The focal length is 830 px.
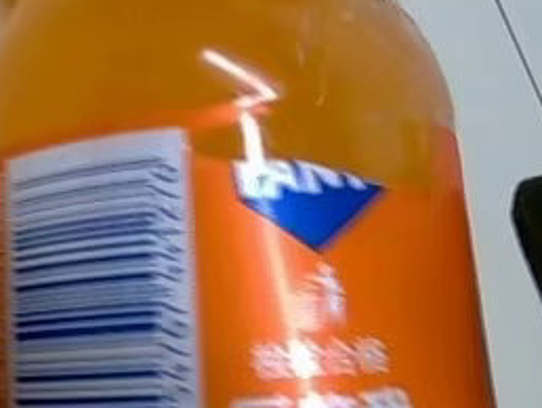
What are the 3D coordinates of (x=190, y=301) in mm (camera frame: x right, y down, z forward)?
(-7, 9, 76)

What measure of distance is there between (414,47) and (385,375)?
0.123ft

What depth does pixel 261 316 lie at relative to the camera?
0.079 meters

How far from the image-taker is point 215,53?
0.260 feet

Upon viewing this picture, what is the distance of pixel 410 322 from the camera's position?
8.5 centimetres

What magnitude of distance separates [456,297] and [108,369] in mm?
36

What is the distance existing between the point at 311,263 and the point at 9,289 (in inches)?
1.14

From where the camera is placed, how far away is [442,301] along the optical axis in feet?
0.284

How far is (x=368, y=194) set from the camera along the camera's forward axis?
8.1cm

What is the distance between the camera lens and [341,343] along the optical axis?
3.20 inches

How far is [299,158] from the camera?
0.253 ft

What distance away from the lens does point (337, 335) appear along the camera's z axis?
81 mm

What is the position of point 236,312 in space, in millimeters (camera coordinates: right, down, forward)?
(-3, 10, 78)

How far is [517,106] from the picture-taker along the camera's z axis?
25.4 centimetres

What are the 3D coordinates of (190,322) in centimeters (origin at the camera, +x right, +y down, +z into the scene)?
(-0.7, 1.1, 7.6)

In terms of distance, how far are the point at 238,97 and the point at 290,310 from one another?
0.021 meters

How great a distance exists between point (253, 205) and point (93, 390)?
22mm
